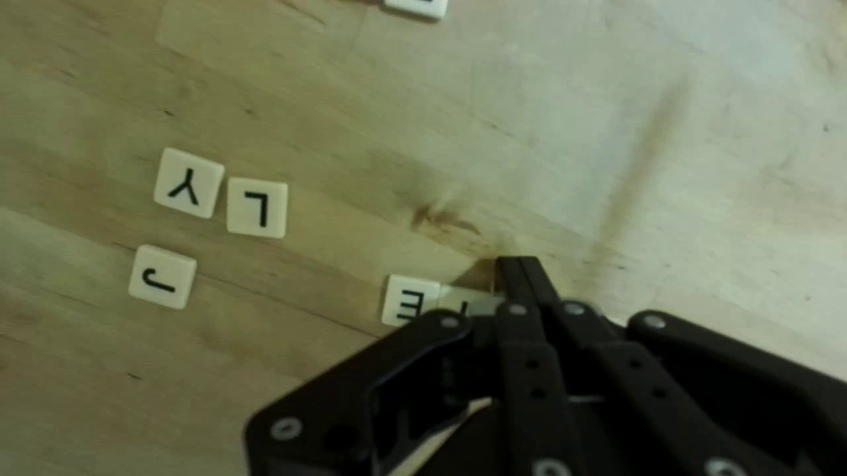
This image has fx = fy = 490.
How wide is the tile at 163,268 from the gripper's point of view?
2.0 centimetres
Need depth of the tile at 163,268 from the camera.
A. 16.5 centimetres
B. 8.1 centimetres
A
